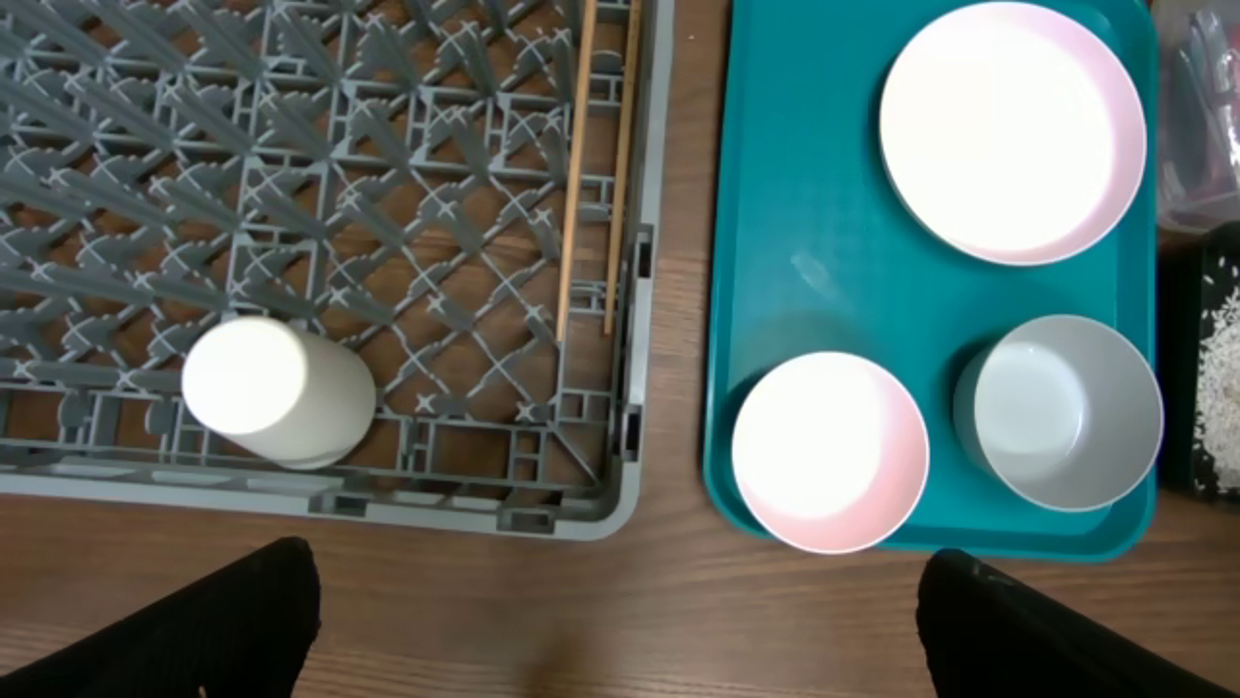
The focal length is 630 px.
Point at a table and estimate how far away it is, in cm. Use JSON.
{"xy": [679, 582], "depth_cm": 41.4}
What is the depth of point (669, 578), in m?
0.414
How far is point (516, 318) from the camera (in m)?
0.417
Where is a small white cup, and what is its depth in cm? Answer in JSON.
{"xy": [272, 388], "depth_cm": 28.8}
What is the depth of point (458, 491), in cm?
39.5
